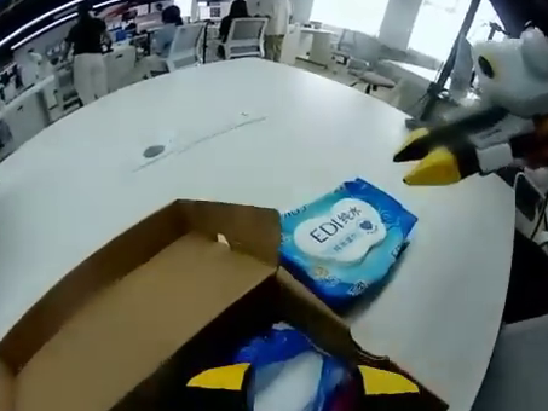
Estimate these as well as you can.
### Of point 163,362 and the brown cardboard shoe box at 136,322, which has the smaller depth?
point 163,362

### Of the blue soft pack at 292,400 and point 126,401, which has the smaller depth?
point 126,401

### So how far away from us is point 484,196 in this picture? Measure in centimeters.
43.4 centimeters

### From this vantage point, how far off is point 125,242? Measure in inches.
9.1 inches

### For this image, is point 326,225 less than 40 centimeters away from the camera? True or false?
true

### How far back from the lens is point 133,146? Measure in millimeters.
438 millimeters

